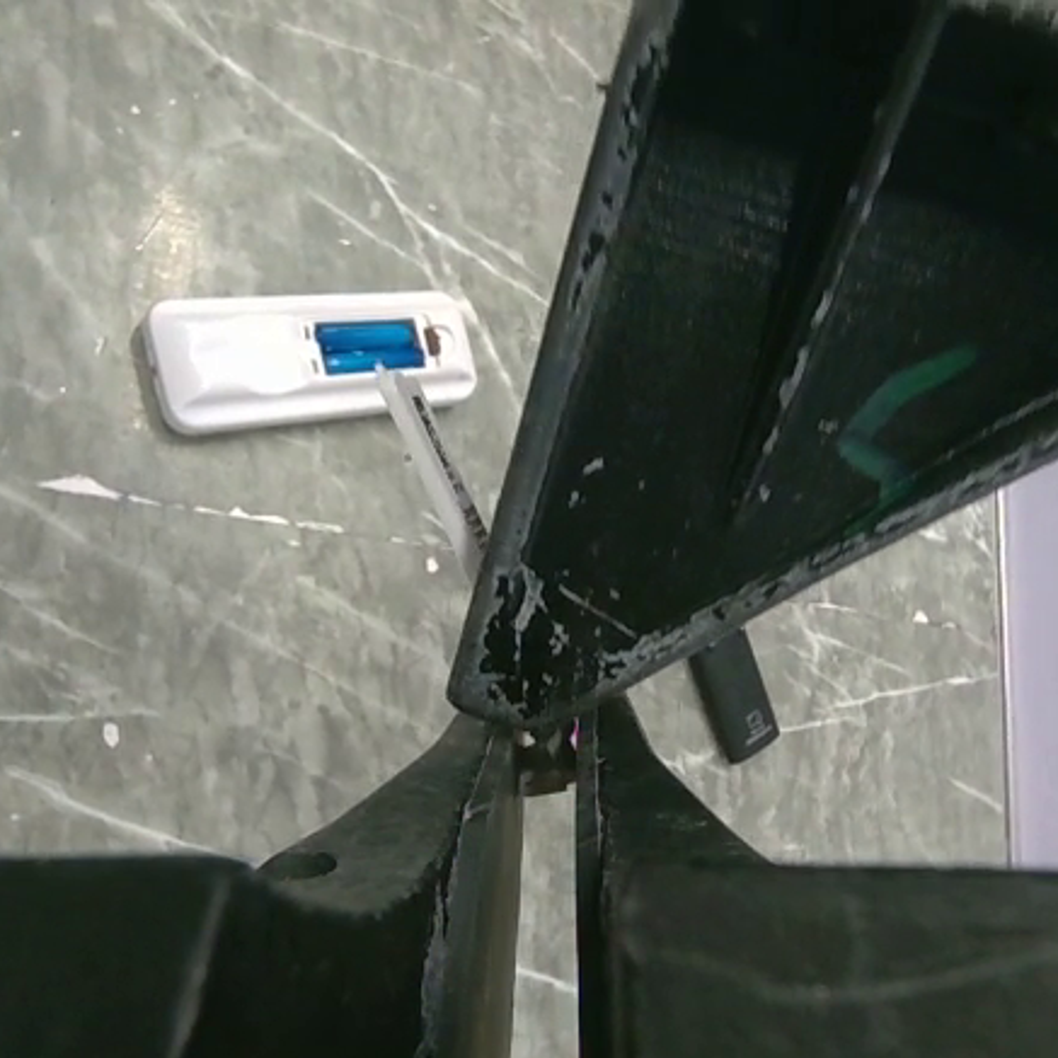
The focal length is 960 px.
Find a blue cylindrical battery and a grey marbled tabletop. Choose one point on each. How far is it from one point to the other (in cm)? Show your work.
Blue cylindrical battery: at (364, 342), depth: about 38.4 cm
Grey marbled tabletop: at (37, 606), depth: about 32.2 cm
Gap in the image plane: about 14.3 cm
Depth gap = 38.4 - 32.2 = 6.2 cm
Distance = sqrt(gap in the image plane^2 + depth gap^2) = sqrt(14.3^2 + 6.2^2) = 15.6 cm
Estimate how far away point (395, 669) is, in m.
0.40
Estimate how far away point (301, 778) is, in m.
0.37
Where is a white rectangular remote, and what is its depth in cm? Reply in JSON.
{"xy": [231, 371], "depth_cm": 35.1}
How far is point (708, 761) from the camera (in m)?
0.50
